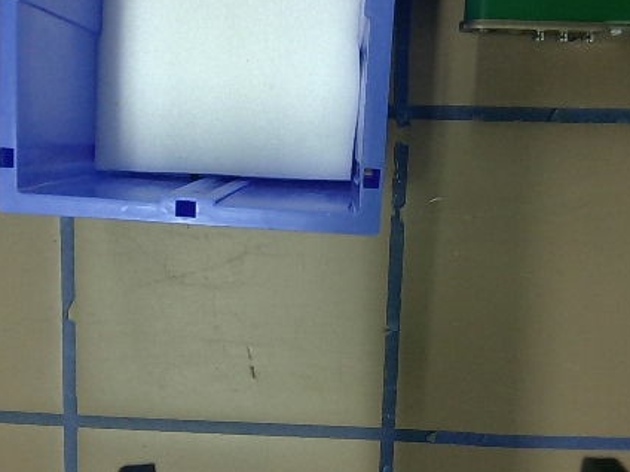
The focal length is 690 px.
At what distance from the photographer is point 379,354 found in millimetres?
511

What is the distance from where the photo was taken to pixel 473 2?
1.341 feet

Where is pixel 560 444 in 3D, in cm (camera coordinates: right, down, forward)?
(18.3, 15.5, 51.3)

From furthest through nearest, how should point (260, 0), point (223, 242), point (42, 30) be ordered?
point (223, 242), point (260, 0), point (42, 30)

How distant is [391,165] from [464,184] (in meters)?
0.053

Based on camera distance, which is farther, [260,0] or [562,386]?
[562,386]

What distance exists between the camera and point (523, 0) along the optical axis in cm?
40.2

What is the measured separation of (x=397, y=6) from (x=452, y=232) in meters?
0.163

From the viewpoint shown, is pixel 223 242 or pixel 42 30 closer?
pixel 42 30

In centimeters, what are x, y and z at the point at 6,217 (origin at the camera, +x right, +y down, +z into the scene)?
(-22.9, -1.4, 51.1)

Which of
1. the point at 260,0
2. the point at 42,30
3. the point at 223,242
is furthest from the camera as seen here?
the point at 223,242

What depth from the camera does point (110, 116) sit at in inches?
18.16

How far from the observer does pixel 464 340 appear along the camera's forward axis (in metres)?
0.506

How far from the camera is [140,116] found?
18.16 inches

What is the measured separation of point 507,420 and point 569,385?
5.3cm

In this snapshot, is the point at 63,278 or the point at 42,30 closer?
the point at 42,30

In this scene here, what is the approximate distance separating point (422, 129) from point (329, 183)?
0.078 meters

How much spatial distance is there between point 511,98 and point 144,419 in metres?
0.361

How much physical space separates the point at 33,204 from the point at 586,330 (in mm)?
381

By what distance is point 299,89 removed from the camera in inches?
17.93

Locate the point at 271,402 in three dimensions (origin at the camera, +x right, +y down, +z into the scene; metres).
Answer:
(-0.033, 0.127, 0.521)

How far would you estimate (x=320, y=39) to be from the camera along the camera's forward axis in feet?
1.475

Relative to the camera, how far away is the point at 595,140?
47.9 cm
